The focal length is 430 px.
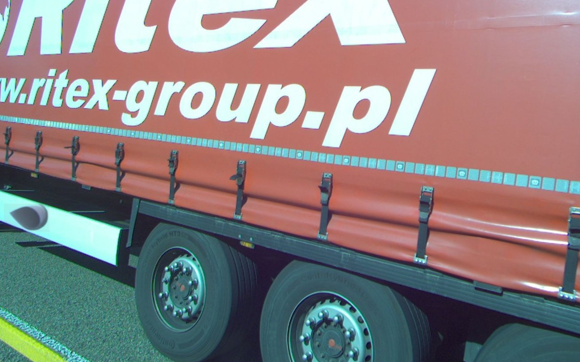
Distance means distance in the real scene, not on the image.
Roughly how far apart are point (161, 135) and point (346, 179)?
1398mm

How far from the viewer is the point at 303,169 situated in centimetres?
299

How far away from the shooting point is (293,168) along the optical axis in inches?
120

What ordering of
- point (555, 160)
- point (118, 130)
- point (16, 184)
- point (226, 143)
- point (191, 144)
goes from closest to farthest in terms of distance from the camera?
point (555, 160) < point (226, 143) < point (191, 144) < point (118, 130) < point (16, 184)

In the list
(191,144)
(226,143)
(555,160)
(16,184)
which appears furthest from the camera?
(16,184)

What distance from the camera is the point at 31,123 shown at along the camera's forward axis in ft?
14.9

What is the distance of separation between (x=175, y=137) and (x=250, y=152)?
76 cm

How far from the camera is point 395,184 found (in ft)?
8.67

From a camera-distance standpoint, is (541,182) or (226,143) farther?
(226,143)

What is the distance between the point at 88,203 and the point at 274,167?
274 centimetres

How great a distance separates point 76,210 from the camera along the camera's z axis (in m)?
7.62

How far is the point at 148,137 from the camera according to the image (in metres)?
3.41

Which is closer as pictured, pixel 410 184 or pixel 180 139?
pixel 410 184

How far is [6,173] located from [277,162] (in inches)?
174

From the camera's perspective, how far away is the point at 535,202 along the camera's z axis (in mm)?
2138

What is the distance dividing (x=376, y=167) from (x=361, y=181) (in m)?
0.57

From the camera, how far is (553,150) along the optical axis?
214cm

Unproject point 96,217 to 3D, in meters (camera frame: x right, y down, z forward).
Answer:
(-3.24, 0.59, 7.86)

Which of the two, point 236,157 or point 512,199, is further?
point 236,157

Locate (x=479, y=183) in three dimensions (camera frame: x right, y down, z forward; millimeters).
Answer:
(884, 10, 1939)

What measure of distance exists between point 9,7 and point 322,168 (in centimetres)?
420

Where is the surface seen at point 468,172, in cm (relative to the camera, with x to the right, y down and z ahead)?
(84, -4, 196)

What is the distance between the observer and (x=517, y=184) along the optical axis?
182 cm
